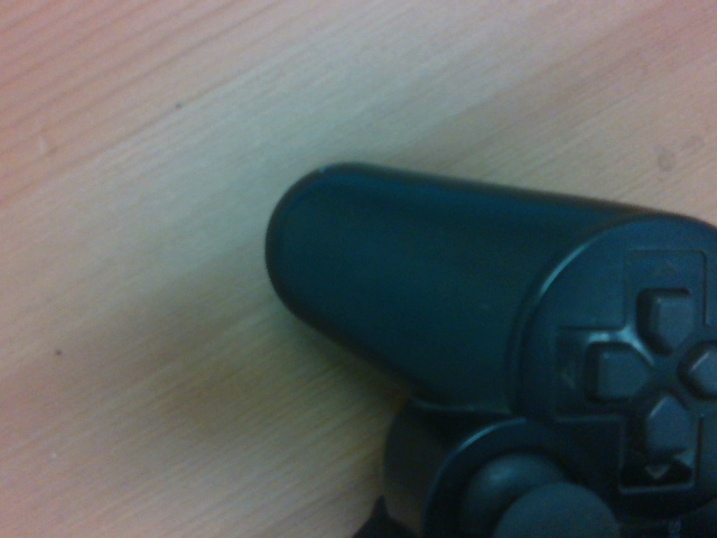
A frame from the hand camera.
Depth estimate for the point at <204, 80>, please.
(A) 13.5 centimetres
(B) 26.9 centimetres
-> (A) 13.5 centimetres
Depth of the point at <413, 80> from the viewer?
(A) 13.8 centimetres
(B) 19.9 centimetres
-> (A) 13.8 centimetres
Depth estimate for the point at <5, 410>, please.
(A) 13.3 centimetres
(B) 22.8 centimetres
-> (A) 13.3 centimetres
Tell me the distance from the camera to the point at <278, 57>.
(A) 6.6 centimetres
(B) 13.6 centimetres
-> (B) 13.6 centimetres
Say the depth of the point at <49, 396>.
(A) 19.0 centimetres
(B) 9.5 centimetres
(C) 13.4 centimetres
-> (C) 13.4 centimetres
